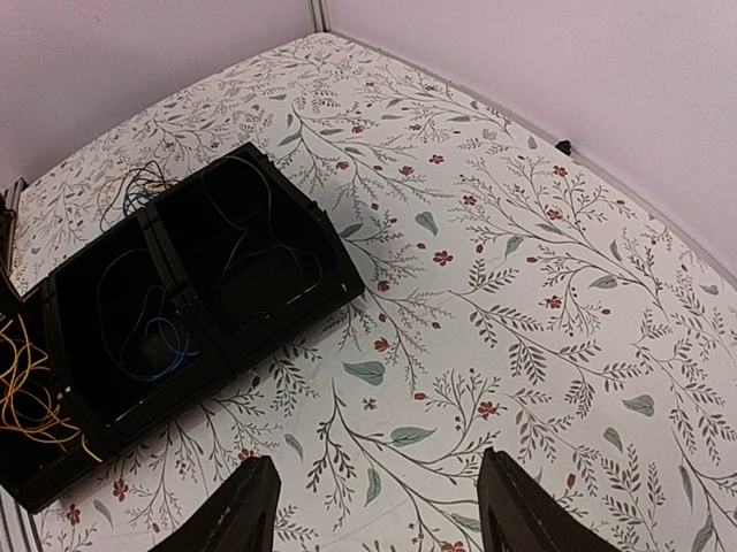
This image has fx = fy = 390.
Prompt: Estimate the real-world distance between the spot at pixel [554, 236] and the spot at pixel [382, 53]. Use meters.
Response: 0.504

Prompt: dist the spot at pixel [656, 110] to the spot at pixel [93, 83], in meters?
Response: 0.895

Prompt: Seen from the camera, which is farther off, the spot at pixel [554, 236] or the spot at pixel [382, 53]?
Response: spot at pixel [382, 53]

